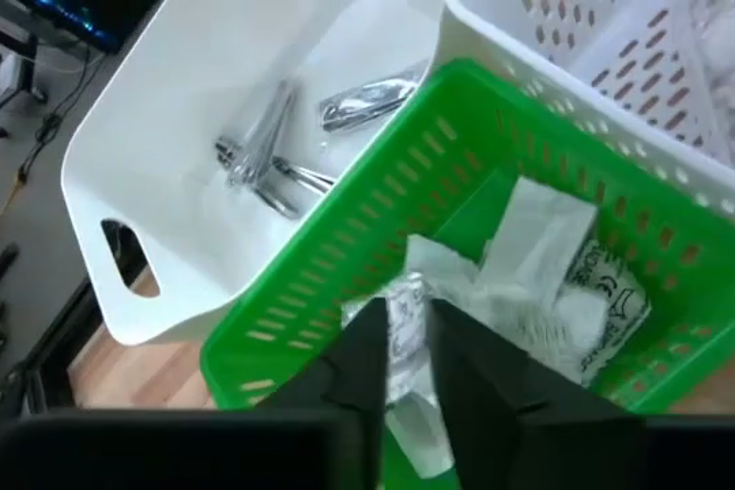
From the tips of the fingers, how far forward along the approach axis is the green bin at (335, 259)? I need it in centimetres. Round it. That'd be 7cm.
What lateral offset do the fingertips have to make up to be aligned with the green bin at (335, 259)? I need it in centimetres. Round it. 2cm left, roughly.
